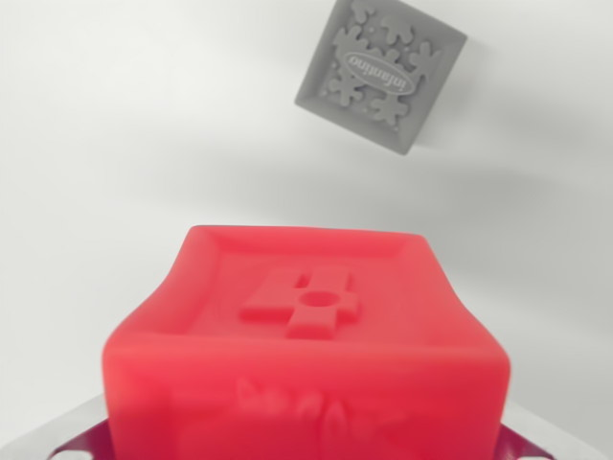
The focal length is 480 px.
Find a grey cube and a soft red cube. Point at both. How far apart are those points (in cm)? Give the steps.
Grey cube: at (384, 59), depth: about 20.2 cm
Soft red cube: at (282, 315), depth: about 7.8 cm
Offset across the image: about 9.2 cm
Depth offset = 20.2 - 7.8 = 12.4 cm
Straight-line distance = sqrt(offset across the image^2 + depth offset^2) = sqrt(9.2^2 + 12.4^2) = 15.4 cm
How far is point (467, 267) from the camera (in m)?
0.281
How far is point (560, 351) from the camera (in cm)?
29.5
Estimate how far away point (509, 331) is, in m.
0.292
